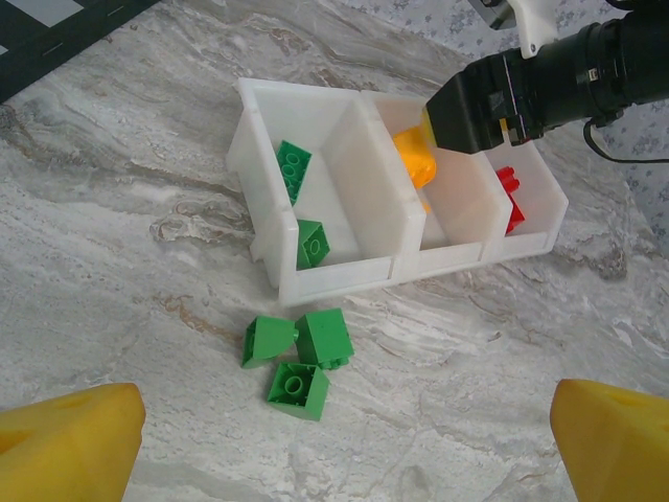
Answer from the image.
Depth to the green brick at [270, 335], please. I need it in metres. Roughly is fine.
Roughly 0.29m from the viewpoint.
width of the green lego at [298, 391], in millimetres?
About 40mm across.
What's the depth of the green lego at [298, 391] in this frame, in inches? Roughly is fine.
Its depth is about 11in.
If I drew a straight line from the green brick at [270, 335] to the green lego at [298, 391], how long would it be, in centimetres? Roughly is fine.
They're about 4cm apart.
